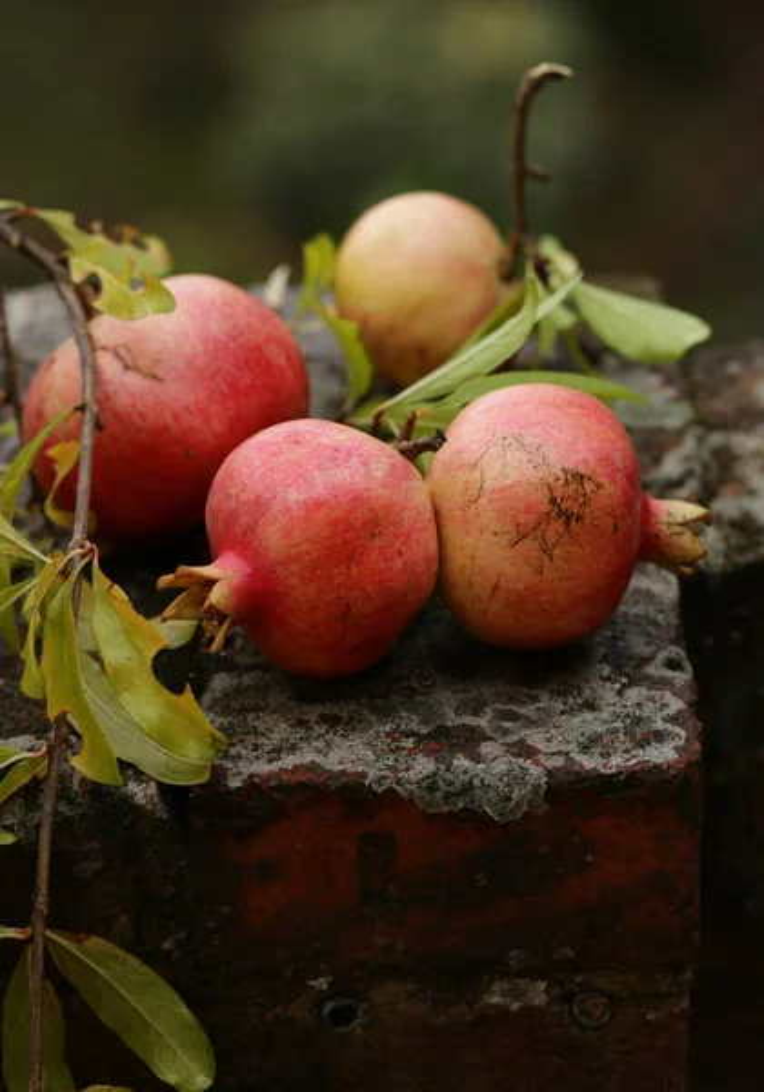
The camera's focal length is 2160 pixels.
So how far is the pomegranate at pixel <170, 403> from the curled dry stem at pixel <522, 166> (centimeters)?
Roughly 20.5 cm

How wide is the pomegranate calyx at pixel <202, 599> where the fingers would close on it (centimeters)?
Roughly 2.5 cm

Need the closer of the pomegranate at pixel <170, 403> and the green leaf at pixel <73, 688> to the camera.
The green leaf

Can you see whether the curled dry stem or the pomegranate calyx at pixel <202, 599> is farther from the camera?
The curled dry stem

